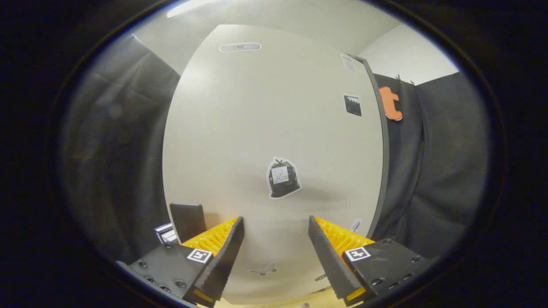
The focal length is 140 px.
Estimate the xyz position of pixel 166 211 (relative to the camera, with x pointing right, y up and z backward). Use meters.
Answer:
(-0.626, -0.364, -0.601)

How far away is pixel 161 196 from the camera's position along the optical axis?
0.593 metres

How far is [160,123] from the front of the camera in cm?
61.0

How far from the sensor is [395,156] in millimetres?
588

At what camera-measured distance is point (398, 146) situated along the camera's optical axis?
0.579m

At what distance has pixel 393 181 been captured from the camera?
23.22 inches

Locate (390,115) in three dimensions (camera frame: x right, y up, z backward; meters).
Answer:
(0.639, 0.259, -0.583)

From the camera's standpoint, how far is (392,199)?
58.7 cm

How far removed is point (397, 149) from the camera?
583mm

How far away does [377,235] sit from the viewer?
24.15 inches
